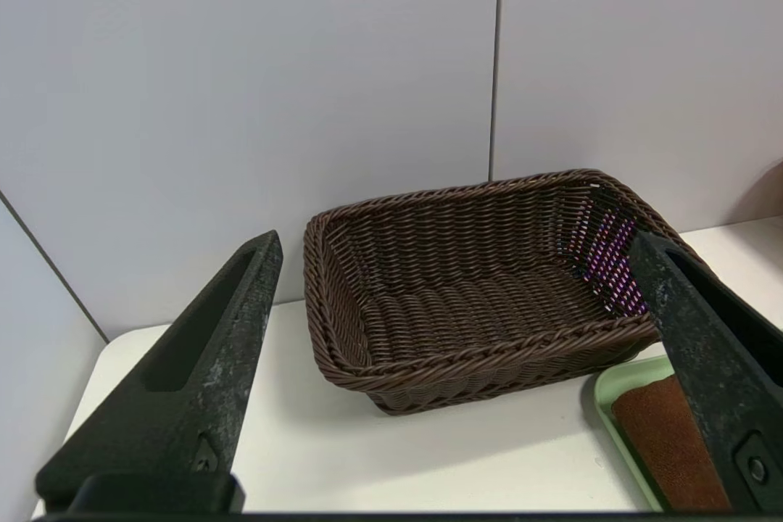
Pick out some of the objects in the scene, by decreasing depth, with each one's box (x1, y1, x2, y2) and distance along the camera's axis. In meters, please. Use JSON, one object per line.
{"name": "dark brown wicker basket", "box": [304, 170, 692, 414], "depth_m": 0.468}
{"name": "brown sponge", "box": [612, 376, 731, 511], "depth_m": 0.315}

